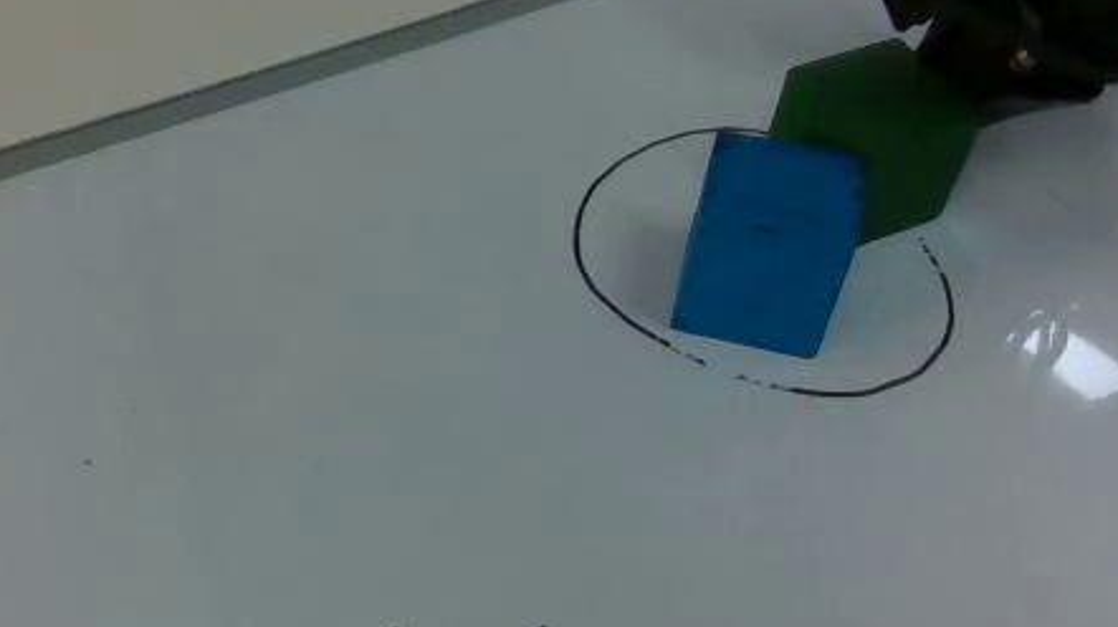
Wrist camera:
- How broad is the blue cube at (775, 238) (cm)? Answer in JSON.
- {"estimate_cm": 5.1}
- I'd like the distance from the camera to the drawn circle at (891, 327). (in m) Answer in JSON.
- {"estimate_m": 0.543}
